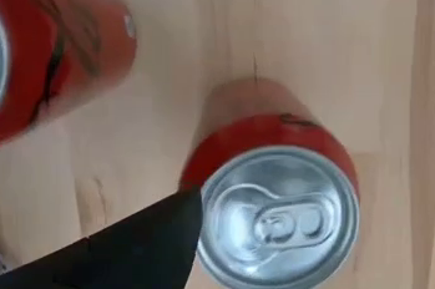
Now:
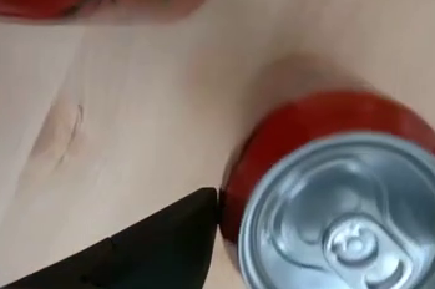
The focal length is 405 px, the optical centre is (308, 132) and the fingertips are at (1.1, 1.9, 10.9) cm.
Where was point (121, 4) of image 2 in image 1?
[64, 95]
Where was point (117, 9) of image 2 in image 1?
[64, 100]
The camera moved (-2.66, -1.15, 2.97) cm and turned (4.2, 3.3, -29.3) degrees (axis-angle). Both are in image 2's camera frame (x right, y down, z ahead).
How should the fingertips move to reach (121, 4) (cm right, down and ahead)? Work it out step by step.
Same point in image 1: (64, 95)
Lens distortion: small
With the camera's turn undone = (64, 95) rotated by (-4.2, -3.3, 29.3) degrees = (80, 0)
Shift in x = 80 - 121 = -41 px
Pixels from centre = 80 - 308 = -228 px
Depth = (focal length * move right - pixels from centre * move ahead) / shift = (405 * (-2.66) - (-228) * 2.97) / (-41) = (-1077.3 - (-677.16)) / (-41) = -400.14 / (-41) = 9.8 cm
Right of the camera = (x - centre x) * depth / focal length = (121 - 308) * 9.8 / 405 = -4.5 cm
Down from the camera = (y - centre y) * depth / focal length = (4 - 132) * 9.8 / 405 = -3.1 cm
From the fingertips = (right, down, depth) - fingertips = (-4.5, -3.1, 9.8) - (1.1, 1.9, 10.9) = (-5.6, -5.0, -1.1) cm
Between the fingers? no
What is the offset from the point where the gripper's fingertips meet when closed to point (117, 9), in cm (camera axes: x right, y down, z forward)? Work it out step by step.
Same point in image 1: (64, 100)
Lens distortion: small
With the camera's turn undone = (64, 100) rotated by (-4.2, -3.3, 29.3) degrees = (77, 4)
Shift in x = 77 - 117 = -40 px
Pixels from centre = 77 - 308 = -231 px
Depth = (focal length * move right - pixels from centre * move ahead) / shift = (405 * (-2.66) - (-231) * 2.97) / (-40) = (-1077.3 - (-686.07)) / (-40) = -391.23 / (-40) = 9.8 cm
Right of the camera = (x - centre x) * depth / focal length = (117 - 308) * 9.8 / 405 = -4.6 cm
Down from the camera = (y - centre y) * depth / focal length = (9 - 132) * 9.8 / 405 = -3.0 cm
From the fingertips = (right, down, depth) - fingertips = (-4.6, -3.0, 9.8) - (1.1, 1.9, 10.9) = (-5.7, -4.9, -1.1) cm
Between the fingers? no
